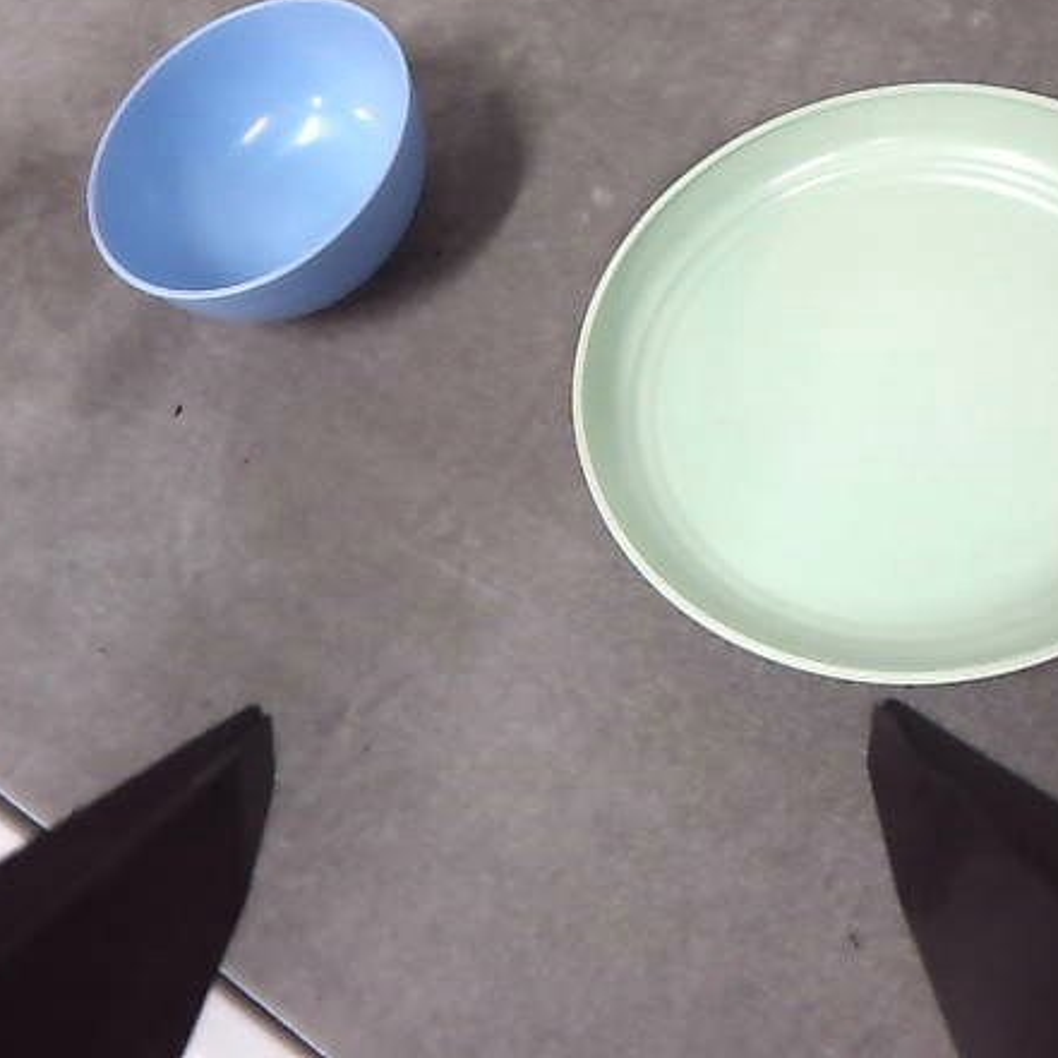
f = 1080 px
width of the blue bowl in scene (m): 0.132
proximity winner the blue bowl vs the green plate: green plate
